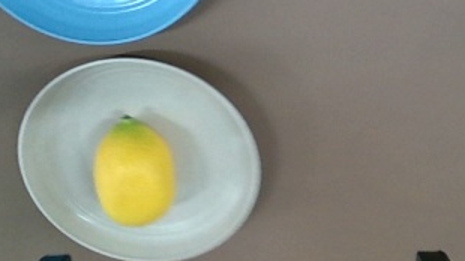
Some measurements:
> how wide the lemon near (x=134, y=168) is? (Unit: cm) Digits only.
6.1
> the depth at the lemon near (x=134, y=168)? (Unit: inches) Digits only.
17.2
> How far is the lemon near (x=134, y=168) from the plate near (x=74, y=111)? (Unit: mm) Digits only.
75
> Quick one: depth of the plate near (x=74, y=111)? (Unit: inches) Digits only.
18.4
